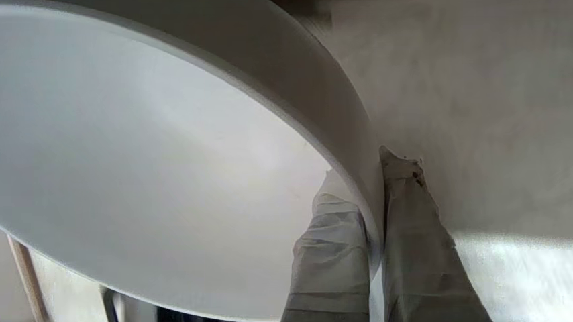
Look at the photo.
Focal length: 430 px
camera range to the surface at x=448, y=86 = 62.0 centimeters
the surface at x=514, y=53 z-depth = 57.2 centimeters
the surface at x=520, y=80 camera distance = 57.5 centimeters
